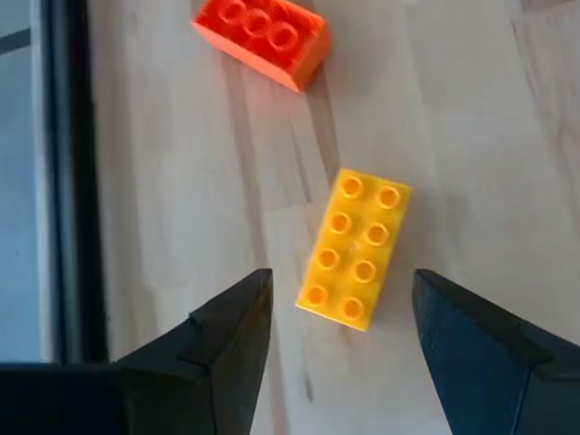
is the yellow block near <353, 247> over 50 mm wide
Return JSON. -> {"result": false}
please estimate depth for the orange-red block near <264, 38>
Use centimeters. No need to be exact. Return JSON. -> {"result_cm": 19}
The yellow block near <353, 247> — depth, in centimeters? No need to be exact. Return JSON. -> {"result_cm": 17}
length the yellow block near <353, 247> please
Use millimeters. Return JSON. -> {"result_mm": 64}
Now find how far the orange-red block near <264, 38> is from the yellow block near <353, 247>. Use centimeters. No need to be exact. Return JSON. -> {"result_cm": 11}
